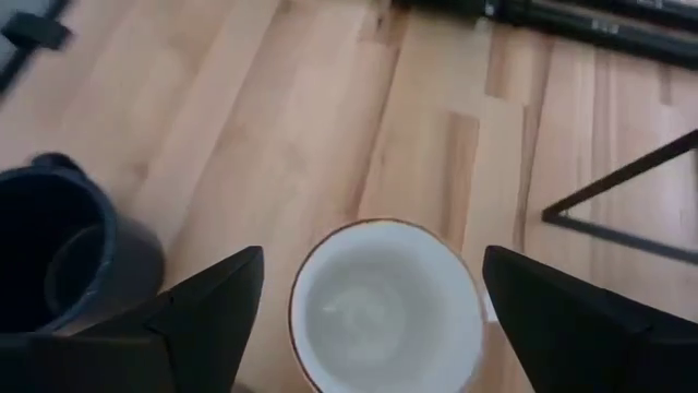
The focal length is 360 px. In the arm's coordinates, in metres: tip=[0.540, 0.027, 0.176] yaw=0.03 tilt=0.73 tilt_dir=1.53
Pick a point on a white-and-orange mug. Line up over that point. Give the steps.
White-and-orange mug: pixel (381, 311)
Going straight down, the gripper lands at: (358, 286)
Gap right in the image ≈ 0.011 m
Gap up in the image ≈ -0.011 m
Image right, in the arm's axes = (cos(yaw), sin(yaw)) = (cos(0.03), sin(0.03)) = (1.000, 0.030)
Image up, in the arm's axes = (-sin(yaw), cos(yaw)) = (-0.030, 1.000)
Move = gap right · image right + gap up · image up = 0.011 · (1.000, 0.030) + (-0.011) · (-0.030, 1.000) = (0.011, -0.011) m
Goal = tip + move = (0.540, 0.027) + (0.011, -0.011) = (0.551, 0.016) m
Distance to move = √(0.011² + (-0.011)²) = 0.016 m
Lined up to begin with (within 0.02 m)? 0.016 < 0.02, so yes
